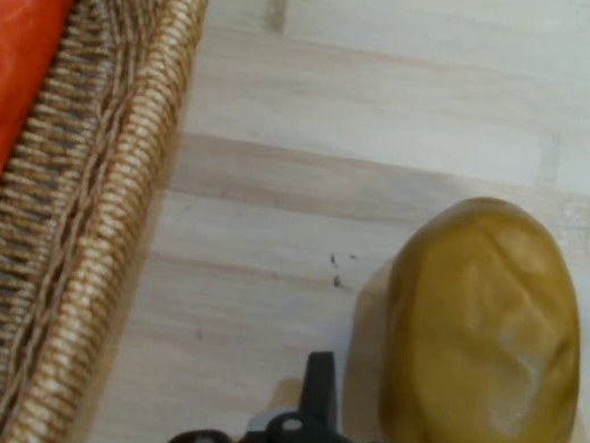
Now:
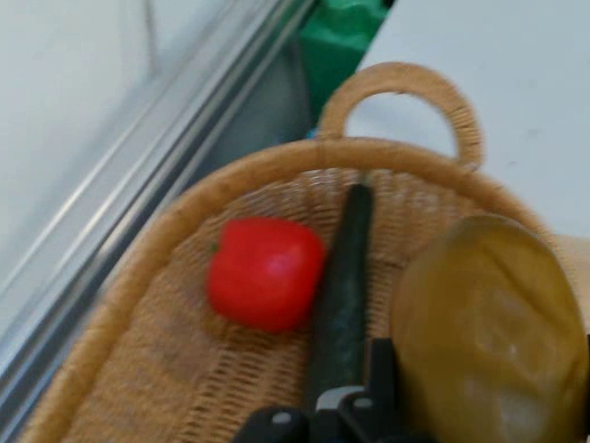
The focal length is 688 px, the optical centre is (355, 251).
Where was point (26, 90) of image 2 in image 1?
out of view
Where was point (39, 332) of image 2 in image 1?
out of view
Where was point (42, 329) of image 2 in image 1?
out of view
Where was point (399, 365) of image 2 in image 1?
moved
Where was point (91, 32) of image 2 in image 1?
out of view
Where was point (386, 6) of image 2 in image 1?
out of view
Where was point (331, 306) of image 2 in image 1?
out of view
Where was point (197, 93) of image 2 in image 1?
out of view
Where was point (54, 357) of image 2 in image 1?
out of view
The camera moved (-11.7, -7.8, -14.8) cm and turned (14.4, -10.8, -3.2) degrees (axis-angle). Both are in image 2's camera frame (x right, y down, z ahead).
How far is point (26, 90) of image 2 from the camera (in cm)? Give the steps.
In image 1: out of view, so can't triangulate
Depth: about 54.4 cm
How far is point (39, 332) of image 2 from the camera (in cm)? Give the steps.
In image 1: out of view, so can't triangulate
Depth: about 52.7 cm
